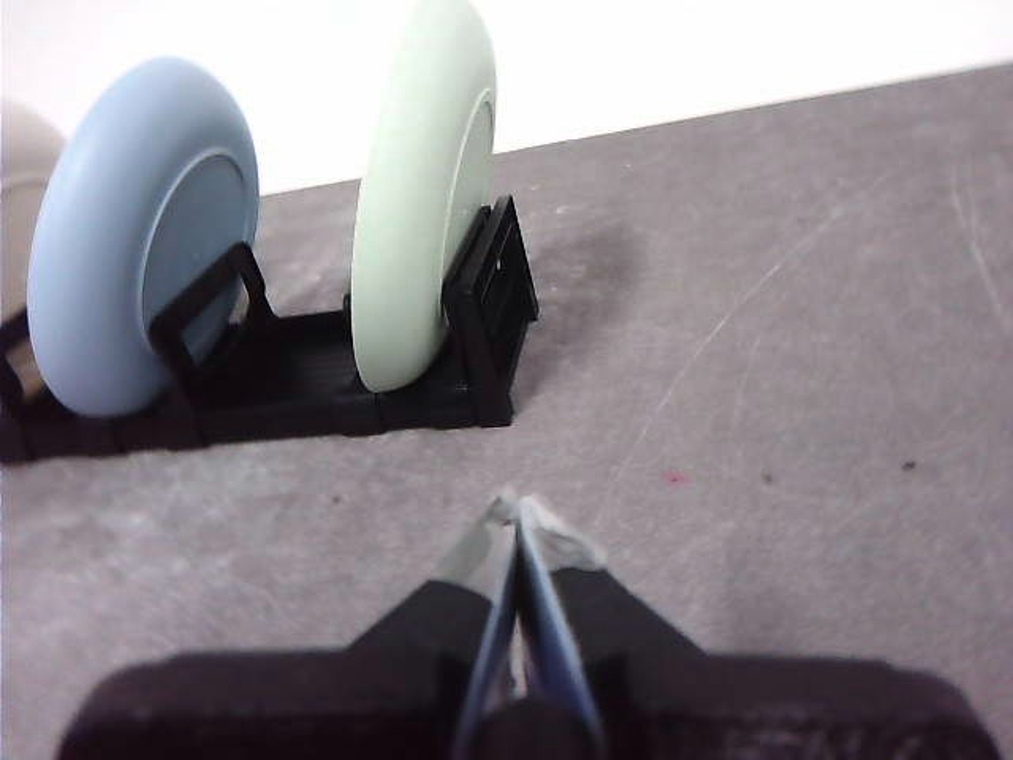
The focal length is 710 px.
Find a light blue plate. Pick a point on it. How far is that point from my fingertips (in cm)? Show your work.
Where the fingertips would meet: pixel (518, 515), depth ≈ 13.4 cm
Light blue plate: pixel (141, 239), depth ≈ 33.6 cm
Ahead = object depth − fingertip depth = 33.6 − 13.4 = 20.2 cm
Right of the fingertips ≈ -17.7 cm
Down from the fingertips ≈ -9.1 cm
Straight-line distance = √(ahead² + right² + down²) = √(20.2² + (-17.7)² + (-9.1)²) = 28.4 cm
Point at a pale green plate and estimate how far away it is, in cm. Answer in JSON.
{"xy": [420, 189], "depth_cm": 28.5}
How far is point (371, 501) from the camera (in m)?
0.336
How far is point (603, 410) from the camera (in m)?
0.356
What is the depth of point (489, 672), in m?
0.091
